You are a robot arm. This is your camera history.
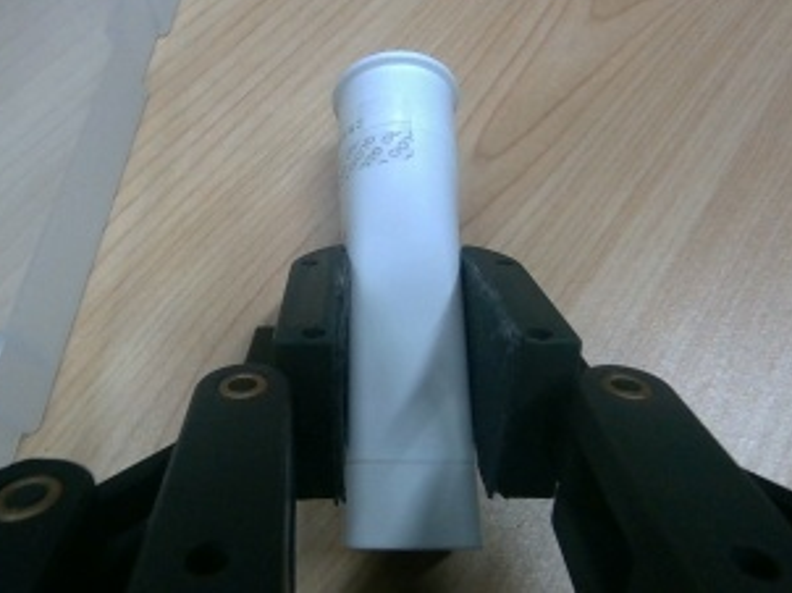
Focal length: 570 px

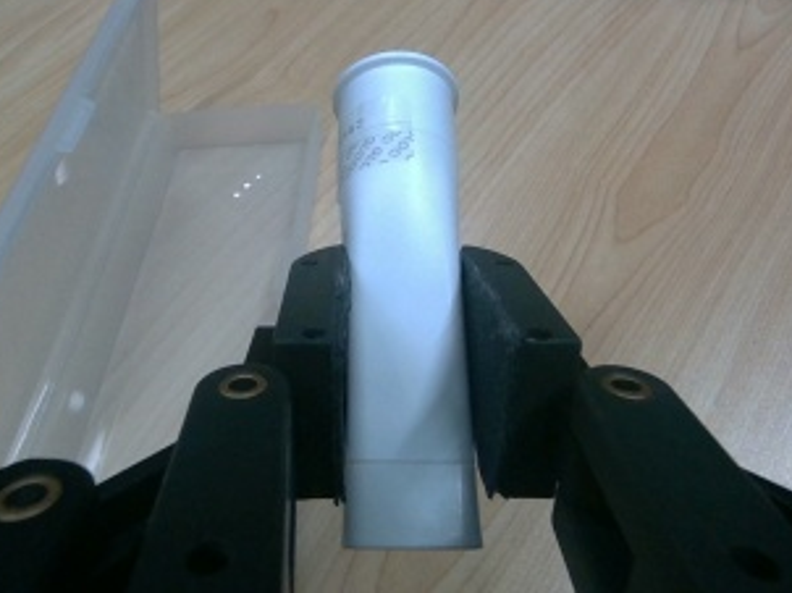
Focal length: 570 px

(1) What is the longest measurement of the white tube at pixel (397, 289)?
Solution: I'd guess 0.076 meters.
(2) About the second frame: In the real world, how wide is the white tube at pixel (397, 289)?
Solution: roughly 0.018 meters
